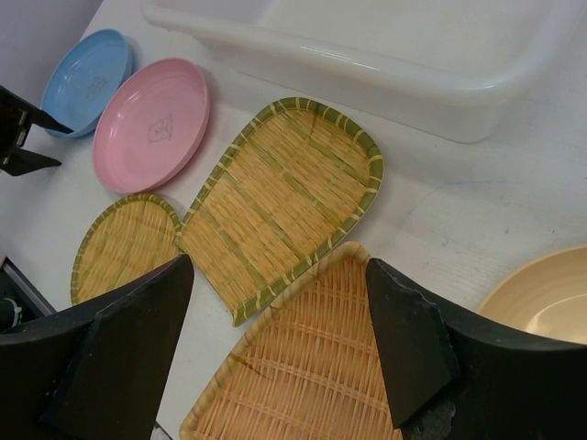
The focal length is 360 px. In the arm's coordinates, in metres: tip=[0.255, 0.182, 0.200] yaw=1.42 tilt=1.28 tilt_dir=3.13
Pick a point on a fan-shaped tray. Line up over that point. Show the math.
Fan-shaped tray: at (321, 368)
Going straight down, the gripper lands at: (376, 314)
Error right in the picture ≈ -0.047 m
Error up in the picture ≈ -0.044 m
Picture right, in the arm's axes = (cos(yaw), sin(yaw)) = (cos(1.42), sin(1.42)) = (0.150, 0.989)
Picture up, in the arm's axes = (-sin(yaw), cos(yaw)) = (-0.989, 0.150)
Move = error right × picture right + error up × picture up = -0.047 × (0.150, 0.989) + (-0.044) × (-0.989, 0.150) = (0.036, -0.053) m
Target = tip + move = (0.255, 0.182) + (0.036, -0.053) = (0.291, 0.129) m
Distance to move = √(0.036² + (-0.053)²) = 0.064 m
Lined up before the move (within 0.02 m)? 0.064 ≥ 0.02, so no
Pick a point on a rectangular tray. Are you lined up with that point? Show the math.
Rectangular tray: at (285, 192)
Going straight down, the gripper lands at: (376, 314)
Error right in the picture ≈ -0.080 m
Error up in the picture ≈ 0.123 m
Picture right, in the arm's axes = (cos(yaw), sin(yaw)) = (cos(1.42), sin(1.42)) = (0.150, 0.989)
Picture up, in the arm's axes = (-sin(yaw), cos(yaw)) = (-0.989, 0.150)
Move = error right × picture right + error up × picture up = -0.080 × (0.150, 0.989) + 0.123 × (-0.989, 0.150) = (-0.134, -0.061) m
Target = tip + move = (0.255, 0.182) + (-0.134, -0.061) = (0.121, 0.121) m
Distance to move = √((-0.134)² + (-0.061)²) = 0.147 m
Lined up (within 0.02 m)? 0.147 ≥ 0.02, so no
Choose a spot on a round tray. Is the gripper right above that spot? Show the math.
Round tray: at (124, 248)
Going straight down, the gripper lands at: (376, 314)
Error right in the picture ≈ -0.303 m
Error up in the picture ≈ 0.091 m
Picture right, in the arm's axes = (cos(yaw), sin(yaw)) = (cos(1.42), sin(1.42)) = (0.150, 0.989)
Picture up, in the arm's axes = (-sin(yaw), cos(yaw)) = (-0.989, 0.150)
Move = error right × picture right + error up × picture up = -0.303 × (0.150, 0.989) + 0.091 × (-0.989, 0.150) = (-0.135, -0.286) m
Target = tip + move = (0.255, 0.182) + (-0.135, -0.286) = (0.120, -0.104) m
Distance to move = √((-0.135)² + (-0.286)²) = 0.316 m
Lined up (within 0.02 m)? 0.316 ≥ 0.02, so no
